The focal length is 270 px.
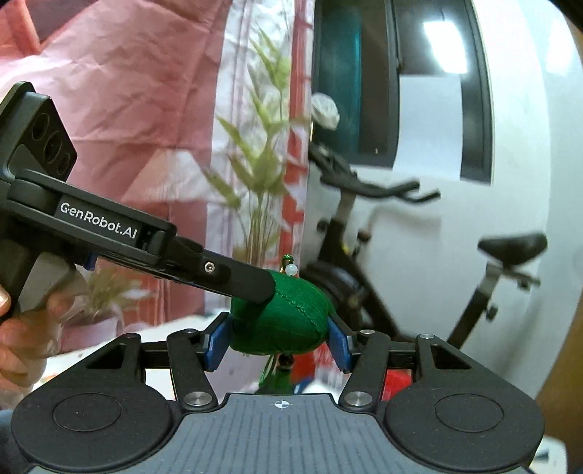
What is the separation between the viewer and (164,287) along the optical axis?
63.6 centimetres

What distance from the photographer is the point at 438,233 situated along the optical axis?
38.99 inches

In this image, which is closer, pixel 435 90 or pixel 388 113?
pixel 435 90

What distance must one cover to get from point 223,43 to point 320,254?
2.698 ft

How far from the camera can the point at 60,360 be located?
16.45 inches

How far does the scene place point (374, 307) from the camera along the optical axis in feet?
3.095

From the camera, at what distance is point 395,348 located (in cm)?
8.7

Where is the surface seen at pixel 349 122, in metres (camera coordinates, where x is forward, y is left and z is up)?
(1.370, -0.395, 0.747)

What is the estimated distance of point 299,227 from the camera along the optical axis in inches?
37.63

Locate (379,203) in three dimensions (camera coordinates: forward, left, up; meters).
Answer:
(1.159, -0.451, 0.236)

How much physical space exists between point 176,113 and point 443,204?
1014mm

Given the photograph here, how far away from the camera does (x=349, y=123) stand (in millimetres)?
1370

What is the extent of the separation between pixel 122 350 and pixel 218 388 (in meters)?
0.377

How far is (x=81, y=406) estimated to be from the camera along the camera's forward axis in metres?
0.043

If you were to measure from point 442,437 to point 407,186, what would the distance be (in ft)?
2.244

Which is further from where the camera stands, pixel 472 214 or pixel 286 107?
pixel 472 214

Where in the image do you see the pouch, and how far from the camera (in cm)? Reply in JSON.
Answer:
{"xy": [292, 317], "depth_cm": 12.6}

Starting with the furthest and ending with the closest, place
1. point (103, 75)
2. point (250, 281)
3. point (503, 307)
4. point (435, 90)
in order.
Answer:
point (435, 90) → point (503, 307) → point (103, 75) → point (250, 281)
